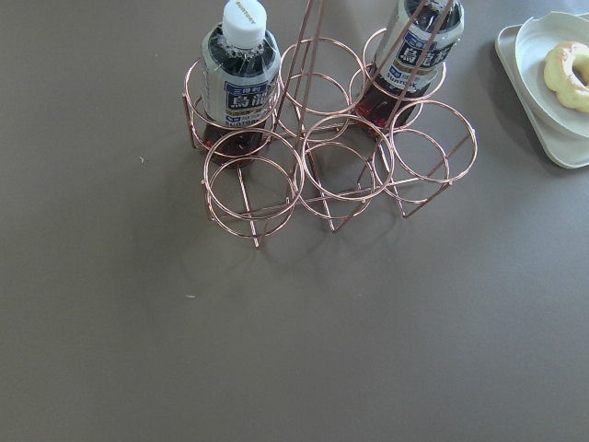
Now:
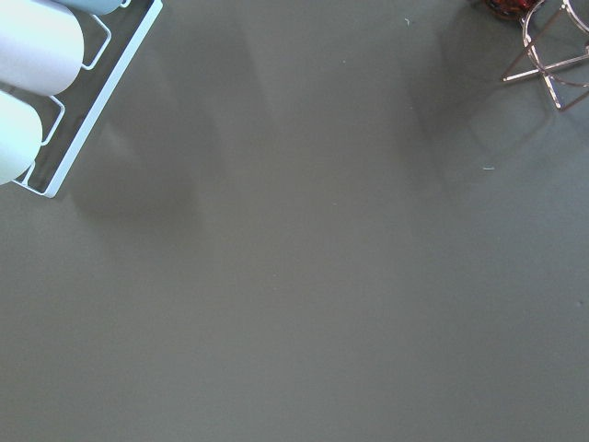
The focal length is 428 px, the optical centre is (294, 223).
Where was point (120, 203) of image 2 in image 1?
out of view
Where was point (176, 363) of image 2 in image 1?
out of view
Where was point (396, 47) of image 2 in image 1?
[127, 181]
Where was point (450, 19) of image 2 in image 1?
[179, 162]
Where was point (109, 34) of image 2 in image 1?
out of view
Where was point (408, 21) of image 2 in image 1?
[142, 159]
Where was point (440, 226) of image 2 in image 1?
[138, 348]
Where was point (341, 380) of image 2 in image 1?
out of view
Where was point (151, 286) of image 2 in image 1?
out of view
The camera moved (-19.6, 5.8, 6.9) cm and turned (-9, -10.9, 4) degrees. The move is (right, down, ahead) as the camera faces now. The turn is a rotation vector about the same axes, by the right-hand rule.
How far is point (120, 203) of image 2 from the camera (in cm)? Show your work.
Same point in image 1: out of view, so can't triangulate
Depth by eye ≈ 40.8 cm
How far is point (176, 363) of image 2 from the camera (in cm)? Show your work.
Same point in image 1: out of view, so can't triangulate
Depth by eye ≈ 38.5 cm
